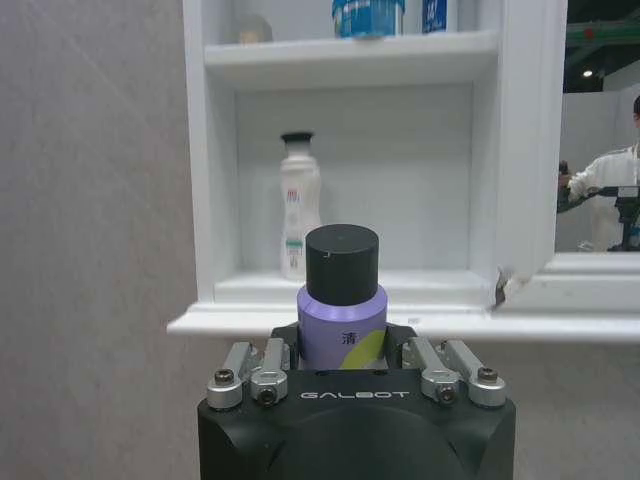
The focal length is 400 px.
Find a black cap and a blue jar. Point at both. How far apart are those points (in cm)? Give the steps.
Black cap: at (290, 137), depth ≈ 38.4 cm
Blue jar: at (356, 17), depth ≈ 34.5 cm
Gap in the image plane ≈ 11.4 cm
Depth gap = 38.4 - 34.5 = 3.9 cm
Straight-line distance = √(gap in the image plane² + depth gap²) = √(11.4² + 3.9²) = 12.0 cm
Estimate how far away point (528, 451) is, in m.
0.471
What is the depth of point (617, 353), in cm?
44.7
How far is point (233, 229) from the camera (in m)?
0.449
